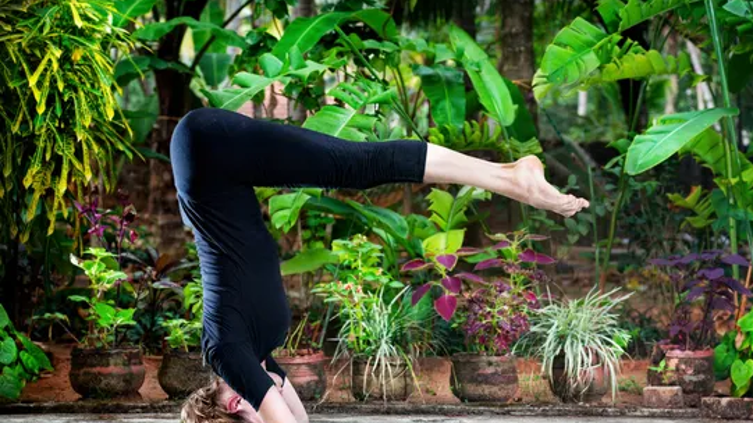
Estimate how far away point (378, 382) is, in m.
5.78
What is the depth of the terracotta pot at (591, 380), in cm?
579.3
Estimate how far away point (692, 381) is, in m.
5.81
